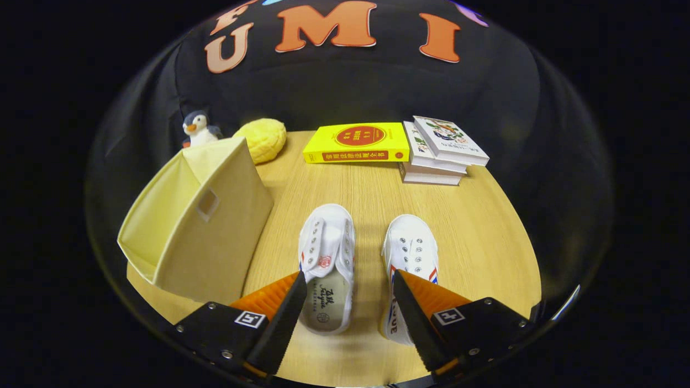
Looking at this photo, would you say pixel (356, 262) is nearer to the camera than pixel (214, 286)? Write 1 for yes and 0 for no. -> 0
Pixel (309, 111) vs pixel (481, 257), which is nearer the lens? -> Pixel (481, 257)
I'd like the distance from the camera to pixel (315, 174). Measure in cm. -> 44.0 cm
